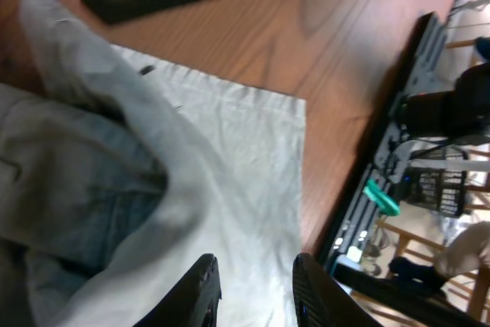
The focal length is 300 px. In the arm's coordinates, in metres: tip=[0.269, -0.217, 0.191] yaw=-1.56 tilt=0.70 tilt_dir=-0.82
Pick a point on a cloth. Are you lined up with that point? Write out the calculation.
Cloth: at (131, 181)
Where the gripper would land if it went straight down: (143, 202)
Offset right in the image ≈ -0.009 m
Offset up in the image ≈ 0.017 m
Image right, in the arm's axes = (cos(yaw), sin(yaw)) = (cos(-1.56), sin(-1.56)) = (0.011, -1.000)
Image up, in the arm's axes = (-sin(yaw), cos(yaw)) = (1.000, 0.011)
Move = offset right × image right + offset up × image up = -0.009 × (0.011, -1.000) + 0.017 × (1.000, 0.011) = (0.017, 0.009) m
Goal = tip + move = (0.269, -0.217) + (0.017, 0.009) = (0.286, -0.208) m
Distance to move = √(0.017² + 0.009²) = 0.019 m
Lined up (within 0.02 m)? 0.019 < 0.02, so yes
